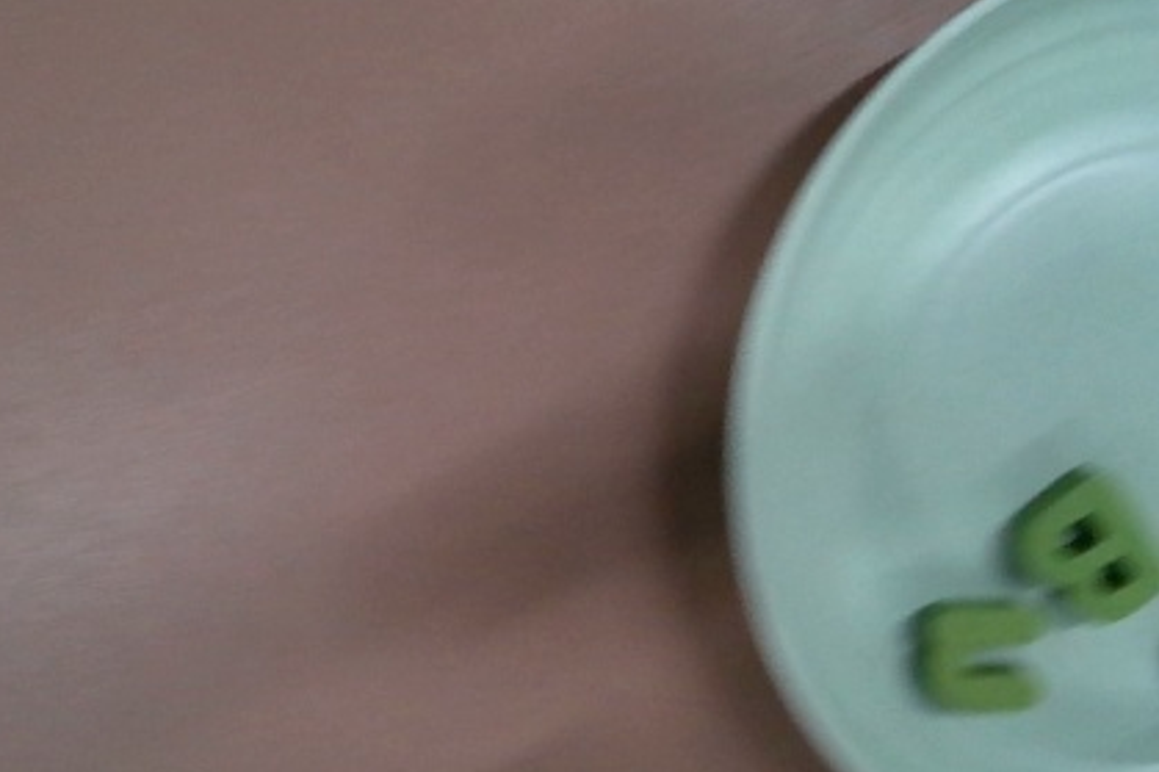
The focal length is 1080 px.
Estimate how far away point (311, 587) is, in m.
0.227
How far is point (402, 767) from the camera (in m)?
0.233
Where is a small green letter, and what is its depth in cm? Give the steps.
Location: (1080, 540)
Edges: (1044, 493), (1125, 615)
Size in the image = √((1125 - 1044)² + (615 - 493)²) = 146 px
True size ≈ 3.2 cm
Distance from the camera = focal length × true size / size in the image = 1080 × 3.2 / 146 = 23.7 cm
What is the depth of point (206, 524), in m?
0.224
